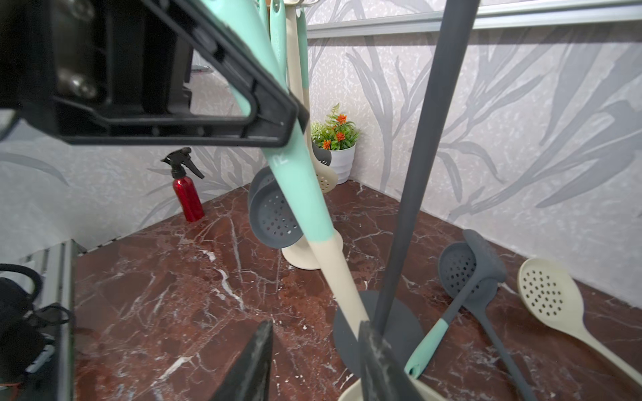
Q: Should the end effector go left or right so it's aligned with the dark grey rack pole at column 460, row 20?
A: right
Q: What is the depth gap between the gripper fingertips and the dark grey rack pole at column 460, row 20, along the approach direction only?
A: approx. 11.3 cm
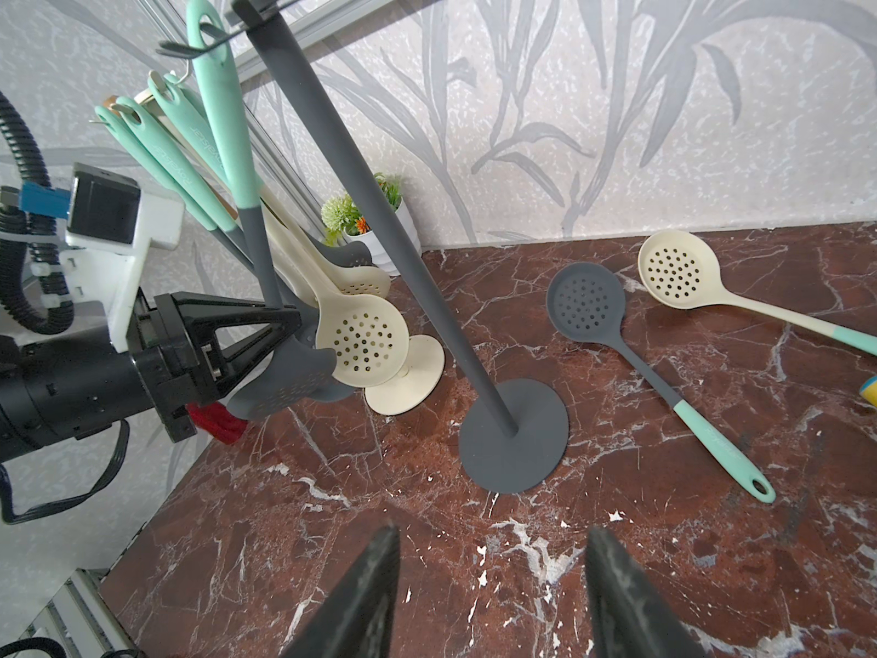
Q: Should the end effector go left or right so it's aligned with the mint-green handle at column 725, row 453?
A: right
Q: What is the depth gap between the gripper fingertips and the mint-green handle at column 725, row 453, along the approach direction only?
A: approx. 20.0 cm
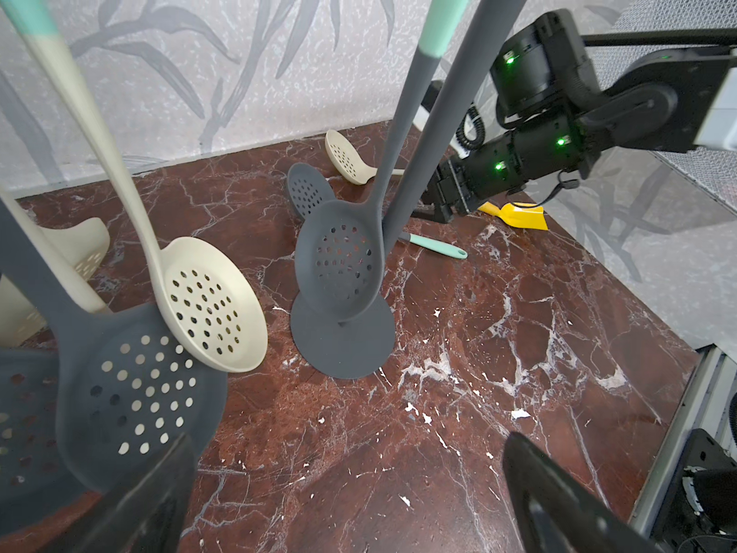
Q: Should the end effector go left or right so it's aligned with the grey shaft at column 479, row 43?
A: right
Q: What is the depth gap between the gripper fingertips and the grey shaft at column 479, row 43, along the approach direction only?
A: approx. 13.3 cm
